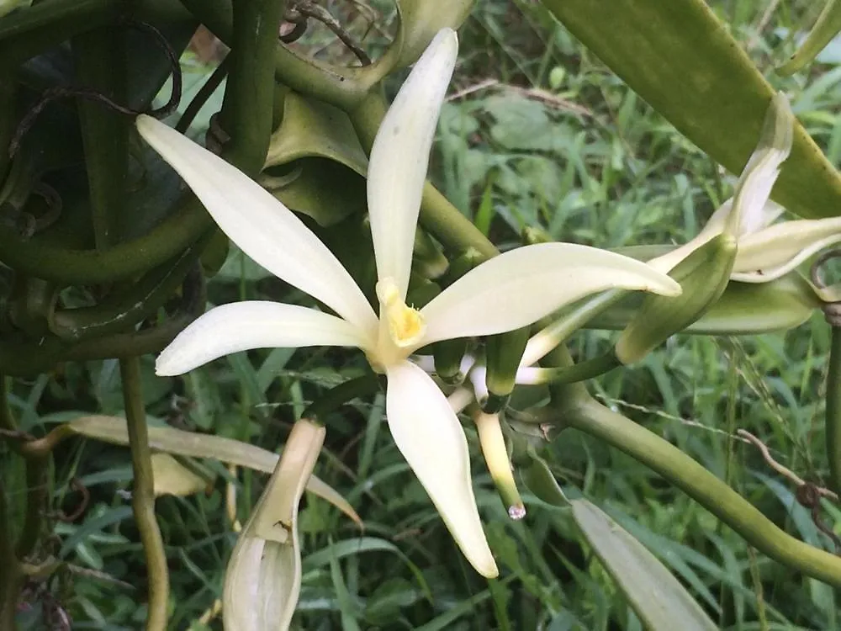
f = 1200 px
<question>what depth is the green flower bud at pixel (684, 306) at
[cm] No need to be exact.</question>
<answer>24cm.</answer>
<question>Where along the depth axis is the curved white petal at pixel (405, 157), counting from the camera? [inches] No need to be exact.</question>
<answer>9in.</answer>
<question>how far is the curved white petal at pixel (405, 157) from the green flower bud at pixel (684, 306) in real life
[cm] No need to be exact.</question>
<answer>6cm.</answer>
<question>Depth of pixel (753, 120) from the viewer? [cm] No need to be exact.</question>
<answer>27cm.</answer>
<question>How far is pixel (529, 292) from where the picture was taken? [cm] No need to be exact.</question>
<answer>22cm.</answer>
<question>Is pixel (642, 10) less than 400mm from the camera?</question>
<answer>Yes.</answer>
